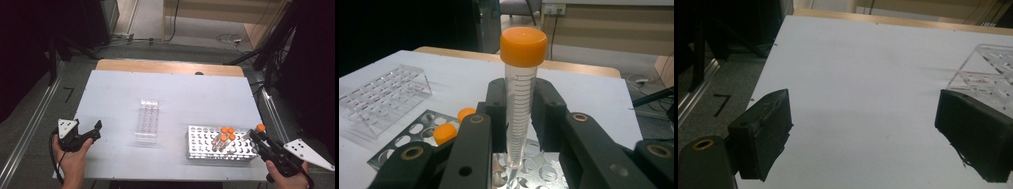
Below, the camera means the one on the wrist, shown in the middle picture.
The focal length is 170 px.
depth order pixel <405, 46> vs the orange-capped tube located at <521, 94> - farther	pixel <405, 46>
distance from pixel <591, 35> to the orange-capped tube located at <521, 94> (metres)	1.6
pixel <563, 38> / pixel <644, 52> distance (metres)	0.6
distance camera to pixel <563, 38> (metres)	1.6
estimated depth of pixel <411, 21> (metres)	1.4
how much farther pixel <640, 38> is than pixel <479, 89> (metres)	0.9
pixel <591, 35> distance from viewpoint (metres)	1.5
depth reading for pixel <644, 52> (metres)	1.4
